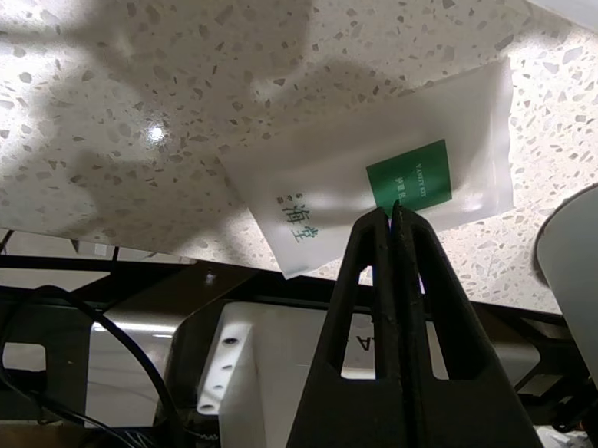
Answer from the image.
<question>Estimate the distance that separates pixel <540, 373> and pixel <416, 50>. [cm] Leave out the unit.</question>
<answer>40.2</answer>
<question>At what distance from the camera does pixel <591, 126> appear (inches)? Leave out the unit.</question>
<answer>6.9</answer>
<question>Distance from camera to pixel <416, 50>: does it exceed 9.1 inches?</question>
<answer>no</answer>
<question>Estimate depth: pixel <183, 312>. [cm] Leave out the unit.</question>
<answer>34.1</answer>
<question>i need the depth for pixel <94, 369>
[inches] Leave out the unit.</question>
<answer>13.9</answer>
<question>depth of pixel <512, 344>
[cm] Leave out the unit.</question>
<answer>40.8</answer>
